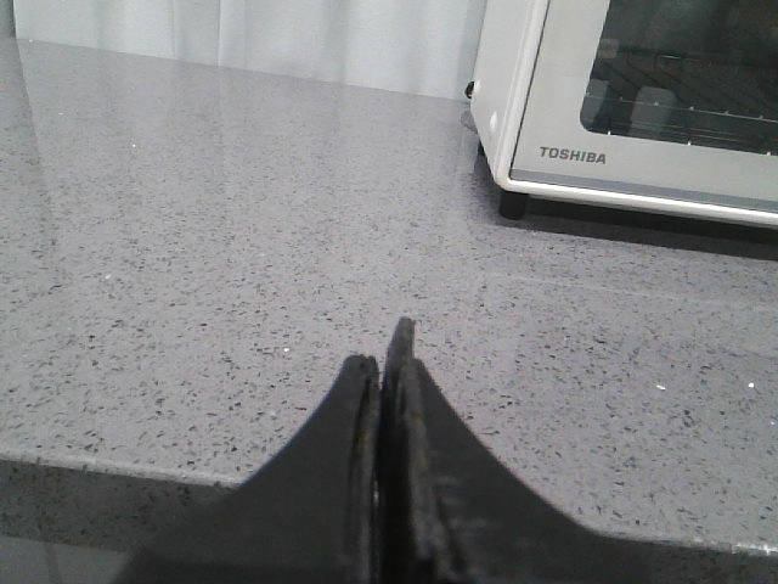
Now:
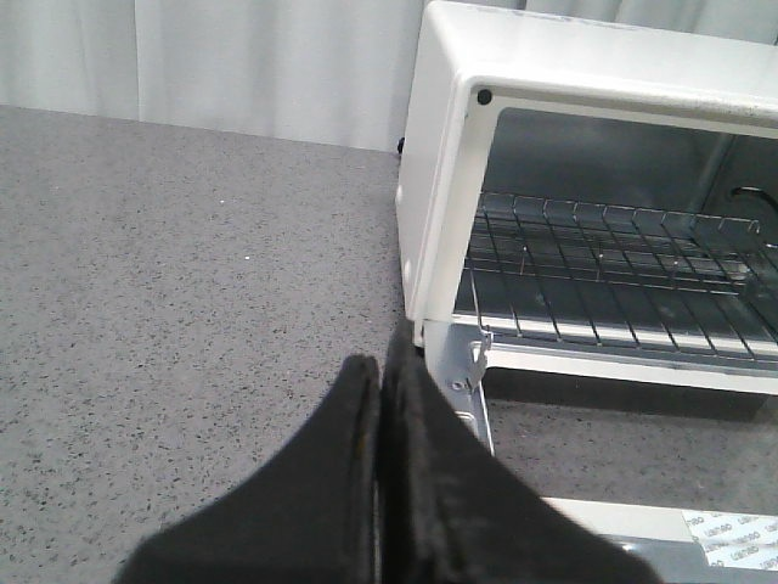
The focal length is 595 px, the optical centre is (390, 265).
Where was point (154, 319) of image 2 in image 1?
[239, 176]
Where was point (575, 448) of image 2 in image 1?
[676, 285]
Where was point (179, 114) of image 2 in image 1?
[255, 62]
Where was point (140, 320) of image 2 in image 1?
[226, 176]
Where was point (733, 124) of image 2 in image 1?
out of view
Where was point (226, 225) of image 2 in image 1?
[303, 130]
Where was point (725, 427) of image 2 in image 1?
out of view
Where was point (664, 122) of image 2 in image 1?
out of view
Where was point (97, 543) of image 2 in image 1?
[193, 299]
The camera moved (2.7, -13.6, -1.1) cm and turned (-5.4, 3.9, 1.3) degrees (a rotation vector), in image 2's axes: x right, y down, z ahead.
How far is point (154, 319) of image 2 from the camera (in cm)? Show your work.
Same point in image 1: (239, 176)
Lens distortion: small
With the camera's turn undone = (239, 176) rotated by (5.4, -3.9, -1.3) degrees = (189, 119)
Shift in y = 119 - 319 = -200 px
Pixels from centre = 119 - 265 = -146 px
Depth = (focal length · move down - pixels from centre · move ahead) / shift = (595 · (-13.6) - (-146) · (-1.1)) / (-200) = (-8092 - 160.6) / (-200) = -8252.6 / (-200) = 41.3 cm
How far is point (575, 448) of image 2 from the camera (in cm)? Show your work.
Same point in image 1: (676, 285)
Lens distortion: small
With the camera's turn undone = (676, 285) rotated by (5.4, -3.9, -1.3) degrees = (628, 223)
Shift in y = 223 - 448 = -225 px
Pixels from centre = 223 - 265 = -42 px
Depth = (focal length · move down - pixels from centre · move ahead) / shift = (595 · (-13.6) - (-42) · (-1.1)) / (-225) = (-8092 - 46.2) / (-225) = -8138.2 / (-225) = 36.2 cm
